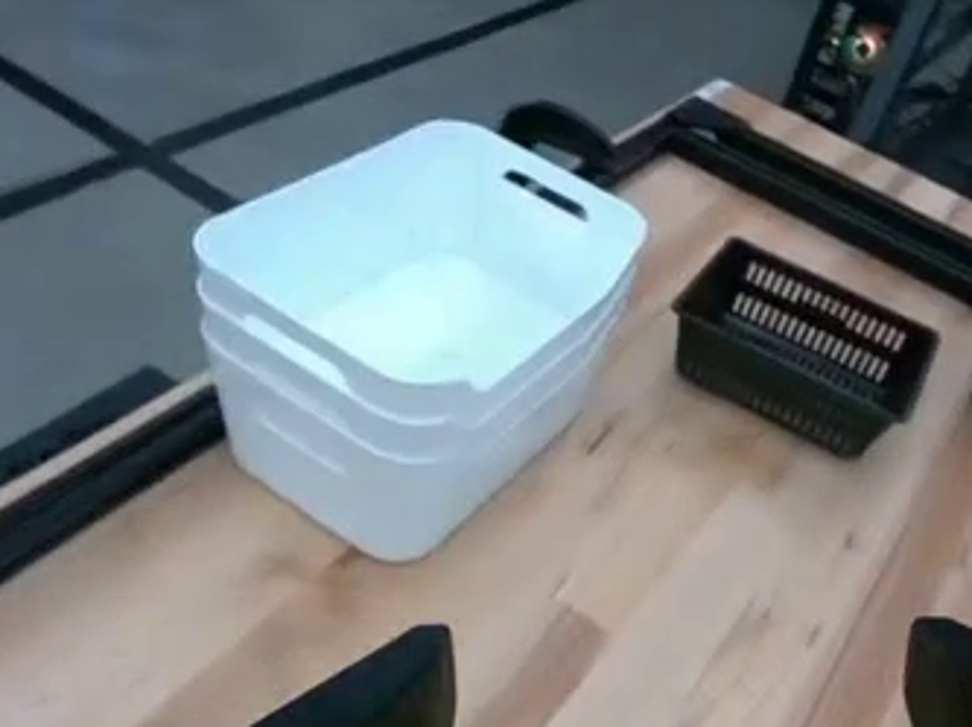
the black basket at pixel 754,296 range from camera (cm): 63.4
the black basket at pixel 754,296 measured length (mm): 159
